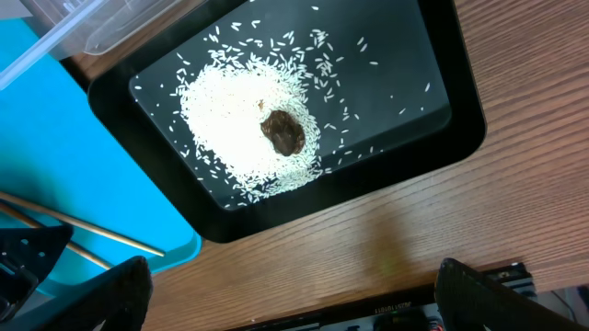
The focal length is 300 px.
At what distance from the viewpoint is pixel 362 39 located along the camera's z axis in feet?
0.748

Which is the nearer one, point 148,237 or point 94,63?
point 94,63

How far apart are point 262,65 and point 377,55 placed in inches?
3.62

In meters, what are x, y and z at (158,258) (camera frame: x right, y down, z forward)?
(-0.171, 0.122, 0.382)

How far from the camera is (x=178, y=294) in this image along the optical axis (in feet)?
1.389

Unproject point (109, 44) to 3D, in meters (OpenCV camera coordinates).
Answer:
(-0.154, -0.101, 0.249)

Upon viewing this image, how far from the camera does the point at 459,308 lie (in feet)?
0.270

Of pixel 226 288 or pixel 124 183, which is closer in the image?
pixel 124 183

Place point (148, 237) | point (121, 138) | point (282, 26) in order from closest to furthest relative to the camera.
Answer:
point (282, 26)
point (121, 138)
point (148, 237)

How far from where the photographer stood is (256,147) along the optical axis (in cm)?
28.4

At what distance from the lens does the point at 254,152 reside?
0.287 metres

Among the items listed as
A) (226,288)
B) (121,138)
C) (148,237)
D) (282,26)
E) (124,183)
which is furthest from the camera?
(226,288)

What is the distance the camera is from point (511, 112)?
0.801 feet

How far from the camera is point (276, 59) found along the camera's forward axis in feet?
0.793

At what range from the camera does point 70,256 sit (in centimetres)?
40.3

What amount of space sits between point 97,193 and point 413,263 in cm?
37.2

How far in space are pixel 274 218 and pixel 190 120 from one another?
0.123m

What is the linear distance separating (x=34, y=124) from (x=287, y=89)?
0.264 meters

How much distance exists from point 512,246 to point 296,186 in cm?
24.0

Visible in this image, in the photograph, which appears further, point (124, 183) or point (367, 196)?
point (124, 183)

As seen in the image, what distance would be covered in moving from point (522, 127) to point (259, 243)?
28.4cm

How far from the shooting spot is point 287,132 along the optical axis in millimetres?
259

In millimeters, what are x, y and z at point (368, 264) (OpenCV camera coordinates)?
(91, 119, 352)
